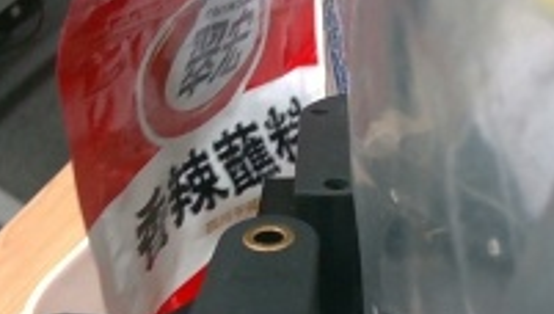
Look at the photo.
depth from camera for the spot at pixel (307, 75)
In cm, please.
Around 28.3 cm.
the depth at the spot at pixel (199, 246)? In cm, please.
Around 24.9 cm.
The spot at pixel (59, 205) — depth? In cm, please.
Around 44.6 cm.
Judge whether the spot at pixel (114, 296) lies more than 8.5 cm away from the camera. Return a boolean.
True
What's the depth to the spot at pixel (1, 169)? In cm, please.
Around 158.2 cm.
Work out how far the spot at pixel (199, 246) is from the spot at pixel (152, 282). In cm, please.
Around 2.6 cm.
